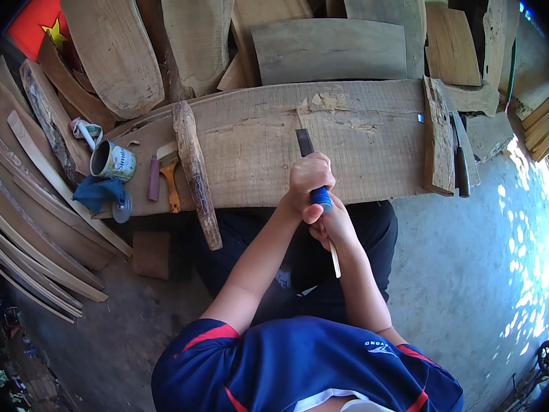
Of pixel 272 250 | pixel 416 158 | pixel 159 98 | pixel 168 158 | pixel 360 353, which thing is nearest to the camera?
pixel 360 353

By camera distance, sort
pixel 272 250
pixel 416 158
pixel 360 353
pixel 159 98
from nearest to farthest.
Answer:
pixel 360 353 < pixel 272 250 < pixel 416 158 < pixel 159 98

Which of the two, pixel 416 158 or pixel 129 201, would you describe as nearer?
pixel 416 158

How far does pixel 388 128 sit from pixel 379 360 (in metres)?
0.486

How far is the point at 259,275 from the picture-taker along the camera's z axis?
0.379 meters

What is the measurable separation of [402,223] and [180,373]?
81.6 cm

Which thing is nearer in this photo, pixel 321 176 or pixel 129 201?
pixel 321 176

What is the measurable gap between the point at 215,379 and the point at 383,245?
18.16 inches

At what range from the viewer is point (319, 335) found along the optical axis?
26.5cm

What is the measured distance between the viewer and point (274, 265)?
0.388m

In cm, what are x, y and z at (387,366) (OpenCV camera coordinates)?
(14.7, 20.4, 18.3)

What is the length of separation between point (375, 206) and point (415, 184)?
121 millimetres

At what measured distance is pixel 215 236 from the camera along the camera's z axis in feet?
1.413

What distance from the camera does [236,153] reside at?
1.575 feet

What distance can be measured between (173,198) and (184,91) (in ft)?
1.206

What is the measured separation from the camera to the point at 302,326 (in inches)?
11.52

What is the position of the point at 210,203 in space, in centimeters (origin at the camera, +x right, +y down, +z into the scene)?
(-13.8, -0.5, 44.1)

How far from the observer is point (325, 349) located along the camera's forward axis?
0.231 meters

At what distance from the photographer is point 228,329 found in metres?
0.264

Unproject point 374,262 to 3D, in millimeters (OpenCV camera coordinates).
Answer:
(247, 137, 464)

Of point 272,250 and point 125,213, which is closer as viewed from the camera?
point 272,250

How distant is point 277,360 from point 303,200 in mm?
226

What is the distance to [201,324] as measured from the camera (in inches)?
10.18
